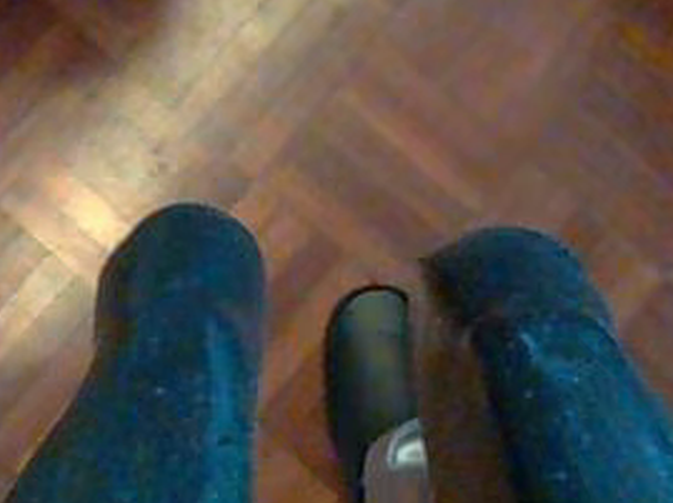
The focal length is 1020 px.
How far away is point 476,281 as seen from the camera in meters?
0.086

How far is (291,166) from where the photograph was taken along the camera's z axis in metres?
0.652

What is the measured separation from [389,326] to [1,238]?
251 mm

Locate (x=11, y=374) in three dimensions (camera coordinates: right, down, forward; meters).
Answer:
(-0.207, 0.078, 0.629)

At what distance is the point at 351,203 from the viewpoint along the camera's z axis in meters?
0.653

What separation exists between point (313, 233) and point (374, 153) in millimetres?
65

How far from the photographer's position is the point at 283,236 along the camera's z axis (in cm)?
65.1

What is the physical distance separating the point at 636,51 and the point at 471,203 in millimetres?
147

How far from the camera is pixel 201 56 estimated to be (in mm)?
647

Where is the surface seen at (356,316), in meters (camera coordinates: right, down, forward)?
(0.011, 0.040, 0.629)

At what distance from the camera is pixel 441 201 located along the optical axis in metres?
0.656

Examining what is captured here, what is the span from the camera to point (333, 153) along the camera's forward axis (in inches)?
25.73

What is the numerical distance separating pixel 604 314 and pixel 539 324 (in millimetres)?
10

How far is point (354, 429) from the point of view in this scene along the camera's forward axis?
61.4 cm

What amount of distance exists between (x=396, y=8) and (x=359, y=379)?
24.0cm

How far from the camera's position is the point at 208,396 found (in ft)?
0.224

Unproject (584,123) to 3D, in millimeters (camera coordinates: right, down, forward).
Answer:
(158, -82, 663)
